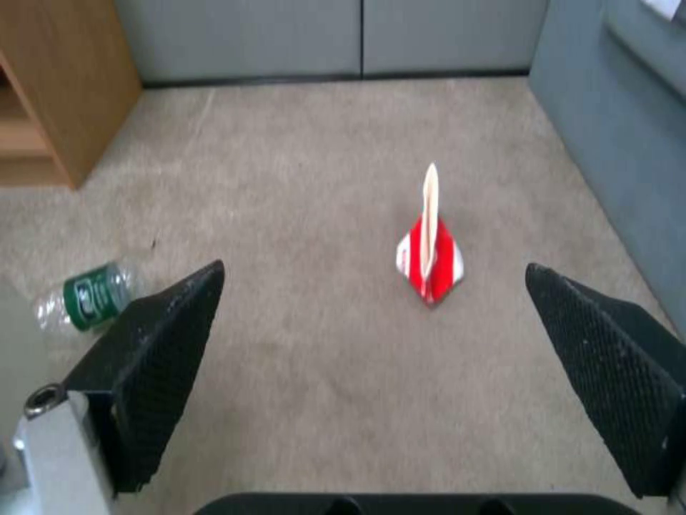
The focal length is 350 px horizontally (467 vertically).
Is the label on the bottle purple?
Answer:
No, it's green.
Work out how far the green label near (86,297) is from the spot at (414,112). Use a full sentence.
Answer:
In the real scene, the green label near (86,297) and the spot at (414,112) are separated by 61 cm, point to point.
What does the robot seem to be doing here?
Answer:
Probably picking up litter
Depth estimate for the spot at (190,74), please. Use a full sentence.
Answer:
Looking through the camera, the spot at (190,74) is about 84 cm away.
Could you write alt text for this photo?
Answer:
A gripper's two dark jaws reach over a beige carpet with a few items lying on it.
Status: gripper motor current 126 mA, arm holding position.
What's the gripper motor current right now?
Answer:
The gripper motor current is 126 mA.
